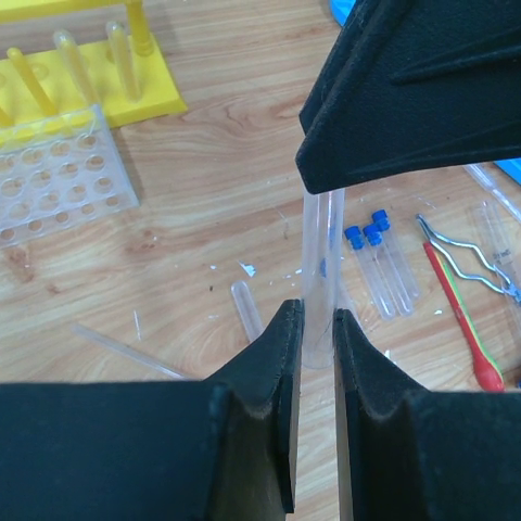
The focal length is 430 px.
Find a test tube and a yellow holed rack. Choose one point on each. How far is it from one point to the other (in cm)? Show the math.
Test tube: at (381, 254), depth ≈ 37.0 cm
Yellow holed rack: at (121, 73), depth ≈ 32.1 cm
Offset in the image plane ≈ 24.7 cm
Depth offset = 37.0 - 32.1 = 4.9 cm
Total distance = sqrt(offset in the image plane^2 + depth offset^2) = sqrt(24.7^2 + 4.9^2) = 25.2 cm
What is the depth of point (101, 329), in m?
0.31
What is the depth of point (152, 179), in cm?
35.0
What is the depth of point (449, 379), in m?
0.35
